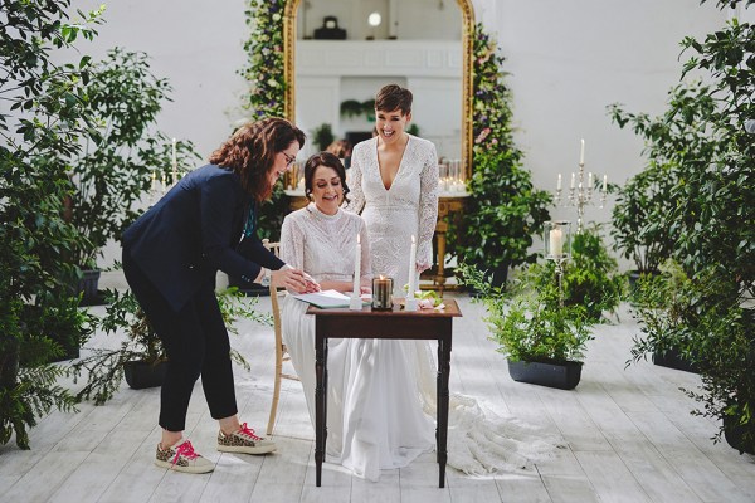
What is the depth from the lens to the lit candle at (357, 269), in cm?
349.4
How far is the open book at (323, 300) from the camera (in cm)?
360.4
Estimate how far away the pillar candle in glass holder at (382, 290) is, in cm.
345.9
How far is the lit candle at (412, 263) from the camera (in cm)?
349.6
